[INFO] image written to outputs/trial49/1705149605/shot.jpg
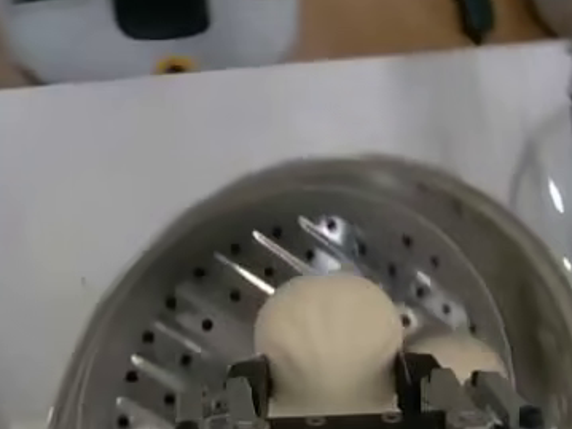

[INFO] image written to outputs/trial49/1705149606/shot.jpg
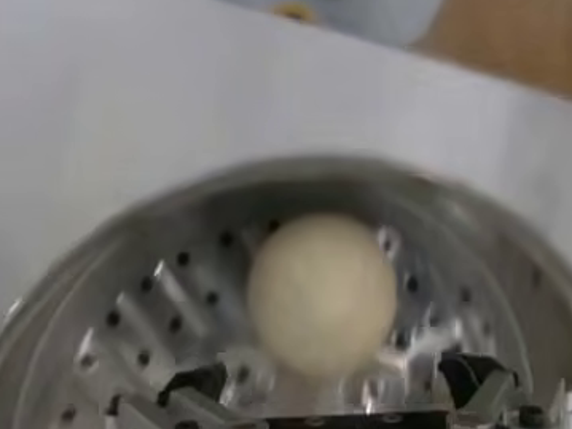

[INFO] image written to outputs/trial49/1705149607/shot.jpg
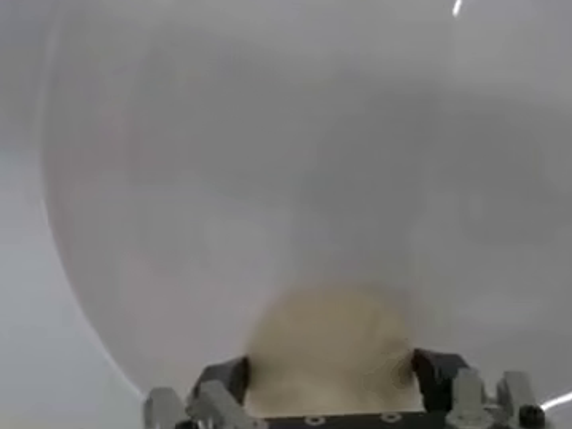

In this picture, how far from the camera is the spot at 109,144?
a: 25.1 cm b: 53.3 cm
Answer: a
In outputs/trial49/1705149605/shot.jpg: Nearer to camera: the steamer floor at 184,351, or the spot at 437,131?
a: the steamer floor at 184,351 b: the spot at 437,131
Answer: a
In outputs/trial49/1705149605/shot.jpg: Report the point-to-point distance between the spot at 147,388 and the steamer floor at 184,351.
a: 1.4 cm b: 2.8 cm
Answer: b
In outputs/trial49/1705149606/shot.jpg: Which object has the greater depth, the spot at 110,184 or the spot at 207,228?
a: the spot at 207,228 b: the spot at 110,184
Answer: b
